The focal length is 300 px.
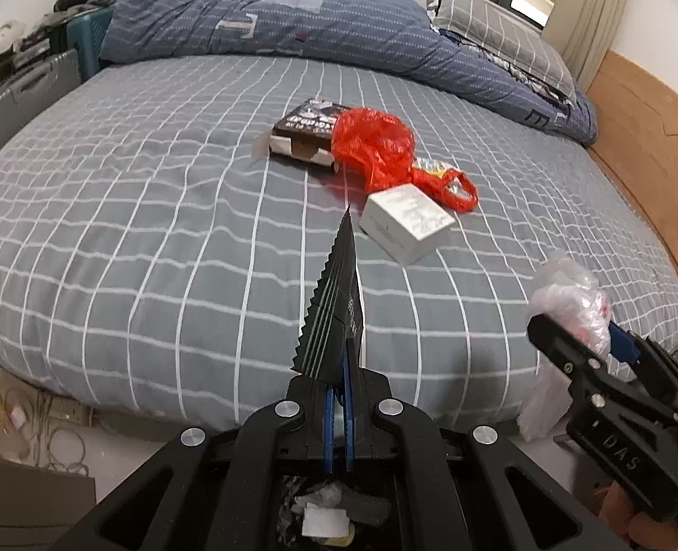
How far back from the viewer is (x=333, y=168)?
0.345 meters

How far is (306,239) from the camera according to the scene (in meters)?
0.286

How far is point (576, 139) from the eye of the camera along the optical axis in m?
0.934

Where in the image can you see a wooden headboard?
(656, 155)

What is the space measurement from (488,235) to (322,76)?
0.609m

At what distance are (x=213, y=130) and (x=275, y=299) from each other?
1.008 feet

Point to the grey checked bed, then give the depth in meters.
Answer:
(143, 213), 0.258 meters

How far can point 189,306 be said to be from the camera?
21.1 centimetres

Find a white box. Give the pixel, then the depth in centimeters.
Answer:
(404, 221), 27.1 centimeters

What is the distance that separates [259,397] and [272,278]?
0.316 feet

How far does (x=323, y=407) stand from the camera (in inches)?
3.11

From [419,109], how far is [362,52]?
30.4cm

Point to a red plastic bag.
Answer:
(373,147)

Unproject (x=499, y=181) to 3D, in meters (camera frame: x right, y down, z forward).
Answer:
(0.284, -0.168, 0.461)

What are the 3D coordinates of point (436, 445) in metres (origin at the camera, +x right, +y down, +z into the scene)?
(0.023, 0.040, 0.060)

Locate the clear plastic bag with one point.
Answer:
(569, 301)

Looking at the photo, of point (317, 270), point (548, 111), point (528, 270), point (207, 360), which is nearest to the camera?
point (207, 360)

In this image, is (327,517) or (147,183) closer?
(147,183)

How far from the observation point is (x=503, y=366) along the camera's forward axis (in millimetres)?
244

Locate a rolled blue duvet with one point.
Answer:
(289,24)

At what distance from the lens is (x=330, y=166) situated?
1.120 ft

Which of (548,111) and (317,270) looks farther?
(548,111)

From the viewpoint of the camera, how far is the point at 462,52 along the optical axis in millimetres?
726
